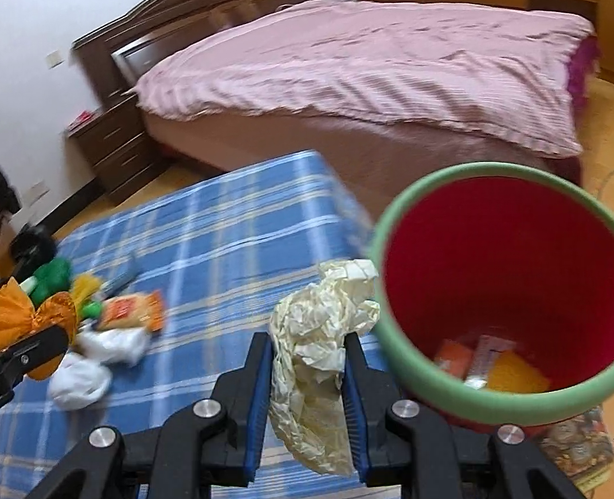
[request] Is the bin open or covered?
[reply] Open at the top.
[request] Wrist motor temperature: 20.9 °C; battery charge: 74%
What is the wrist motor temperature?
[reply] 20.9 °C
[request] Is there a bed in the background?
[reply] Yes, there is a bed in the background.
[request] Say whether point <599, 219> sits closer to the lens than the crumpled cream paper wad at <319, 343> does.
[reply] Nope.
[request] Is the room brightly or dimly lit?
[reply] The room is brightly lit.
